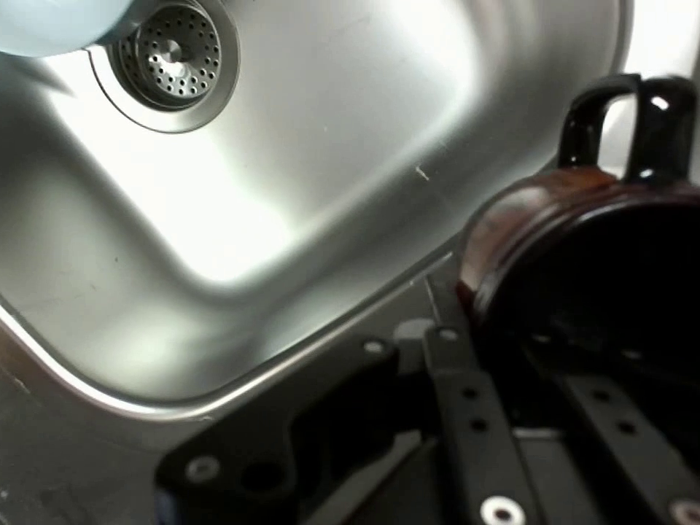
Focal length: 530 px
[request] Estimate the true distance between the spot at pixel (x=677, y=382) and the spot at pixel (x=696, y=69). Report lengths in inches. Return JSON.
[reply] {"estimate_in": 6.5}
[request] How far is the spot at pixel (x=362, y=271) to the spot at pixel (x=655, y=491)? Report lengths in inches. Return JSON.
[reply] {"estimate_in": 10.8}
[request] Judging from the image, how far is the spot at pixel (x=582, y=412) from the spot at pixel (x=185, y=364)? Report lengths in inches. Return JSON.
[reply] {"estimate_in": 11.0}
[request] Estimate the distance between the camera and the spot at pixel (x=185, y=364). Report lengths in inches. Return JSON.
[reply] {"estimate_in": 13.1}
